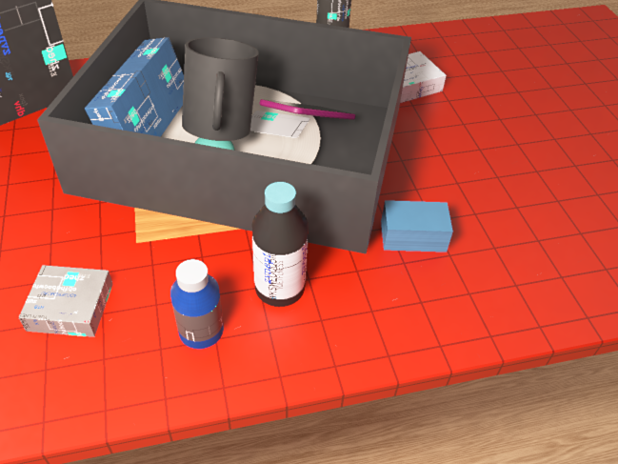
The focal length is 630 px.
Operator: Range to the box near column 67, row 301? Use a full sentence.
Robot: The camera is separated from the box near column 67, row 301 by 0.67 meters.
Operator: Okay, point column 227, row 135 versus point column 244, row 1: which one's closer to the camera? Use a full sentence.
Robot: In the depth comparison of point column 227, row 135 and point column 244, row 1, the closer one is point column 227, row 135.
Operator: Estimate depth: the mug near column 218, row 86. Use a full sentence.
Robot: In this image, the depth of the mug near column 218, row 86 is roughly 0.72 meters.
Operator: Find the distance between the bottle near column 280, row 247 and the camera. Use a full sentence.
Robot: The camera is separated from the bottle near column 280, row 247 by 0.63 meters.
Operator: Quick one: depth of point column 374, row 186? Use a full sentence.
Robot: Relative to the camera, point column 374, row 186 sits at a depth of 0.68 meters.
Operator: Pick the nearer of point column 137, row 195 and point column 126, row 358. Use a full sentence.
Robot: For point column 137, row 195 versus point column 126, row 358, closer to the camera is point column 126, row 358.
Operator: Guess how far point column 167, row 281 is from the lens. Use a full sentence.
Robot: The camera sees point column 167, row 281 at a depth of 0.72 meters.
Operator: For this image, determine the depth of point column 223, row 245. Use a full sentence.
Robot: From the viewpoint of this photo, point column 223, row 245 is 0.76 meters away.
